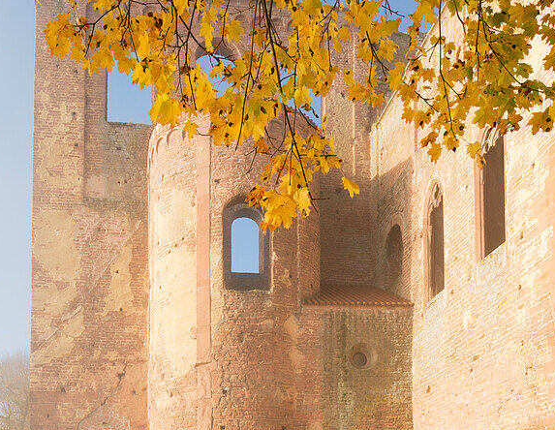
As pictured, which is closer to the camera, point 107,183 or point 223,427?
point 223,427

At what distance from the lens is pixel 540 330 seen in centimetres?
1292

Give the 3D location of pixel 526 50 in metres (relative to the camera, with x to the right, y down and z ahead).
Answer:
(1.66, -1.09, 5.79)

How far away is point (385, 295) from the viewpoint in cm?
2092

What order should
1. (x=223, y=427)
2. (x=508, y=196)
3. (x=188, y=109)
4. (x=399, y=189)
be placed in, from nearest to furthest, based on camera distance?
(x=188, y=109), (x=508, y=196), (x=223, y=427), (x=399, y=189)

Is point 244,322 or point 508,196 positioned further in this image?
point 244,322

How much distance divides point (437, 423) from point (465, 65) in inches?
516

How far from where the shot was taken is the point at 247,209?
70.1 ft

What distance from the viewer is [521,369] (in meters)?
13.5

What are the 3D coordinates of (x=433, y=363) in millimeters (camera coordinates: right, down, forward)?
(3386, 3235, 18111)

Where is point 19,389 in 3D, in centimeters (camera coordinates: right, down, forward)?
(-1372, 928, 4334)

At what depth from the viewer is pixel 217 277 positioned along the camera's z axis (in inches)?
763

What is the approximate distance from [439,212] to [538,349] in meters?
6.61

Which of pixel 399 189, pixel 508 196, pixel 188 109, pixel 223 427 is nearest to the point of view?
pixel 188 109

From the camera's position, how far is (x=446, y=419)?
17027 millimetres

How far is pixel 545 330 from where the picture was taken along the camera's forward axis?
502 inches

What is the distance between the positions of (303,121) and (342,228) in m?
3.14

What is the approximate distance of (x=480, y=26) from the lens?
18.8 feet

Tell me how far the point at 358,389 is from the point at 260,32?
49.9 ft

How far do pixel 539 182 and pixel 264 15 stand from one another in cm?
913

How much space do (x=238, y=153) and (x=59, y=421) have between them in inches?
335

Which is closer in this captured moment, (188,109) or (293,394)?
(188,109)

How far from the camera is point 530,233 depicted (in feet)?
44.3
